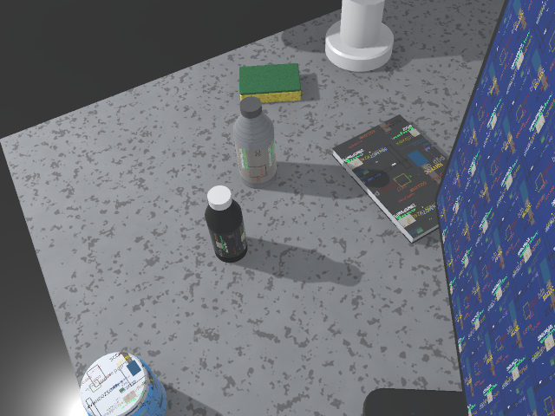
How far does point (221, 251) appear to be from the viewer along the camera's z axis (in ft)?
2.38

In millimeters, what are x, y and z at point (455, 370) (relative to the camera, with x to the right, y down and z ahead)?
(223, 203, 650)

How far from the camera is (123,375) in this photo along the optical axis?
0.57 meters

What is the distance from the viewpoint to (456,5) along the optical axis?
1.07 metres

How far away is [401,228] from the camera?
764 mm

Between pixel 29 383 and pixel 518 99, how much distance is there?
1.39m

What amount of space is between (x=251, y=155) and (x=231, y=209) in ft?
0.40

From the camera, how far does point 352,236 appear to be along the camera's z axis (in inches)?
30.21

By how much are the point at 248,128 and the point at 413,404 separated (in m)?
0.41

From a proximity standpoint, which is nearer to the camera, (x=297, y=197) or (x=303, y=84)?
(x=297, y=197)

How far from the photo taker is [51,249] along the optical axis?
30.56 inches

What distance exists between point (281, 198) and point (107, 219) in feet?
0.89

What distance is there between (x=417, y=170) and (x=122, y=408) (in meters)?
0.54

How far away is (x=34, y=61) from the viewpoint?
2103mm

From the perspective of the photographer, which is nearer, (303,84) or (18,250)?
(303,84)

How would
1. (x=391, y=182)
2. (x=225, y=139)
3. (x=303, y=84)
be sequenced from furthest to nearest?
(x=303, y=84)
(x=225, y=139)
(x=391, y=182)

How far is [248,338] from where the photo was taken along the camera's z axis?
0.69 meters

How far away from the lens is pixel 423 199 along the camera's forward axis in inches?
30.66

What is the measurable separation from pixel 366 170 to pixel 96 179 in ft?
1.43

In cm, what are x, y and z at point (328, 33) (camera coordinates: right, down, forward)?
(9.6, -33.1, 98.4)

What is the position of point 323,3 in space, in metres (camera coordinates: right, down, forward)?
(0.201, -0.887, 2.245)

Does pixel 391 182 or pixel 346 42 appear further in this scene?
pixel 346 42

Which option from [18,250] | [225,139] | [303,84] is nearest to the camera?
[225,139]
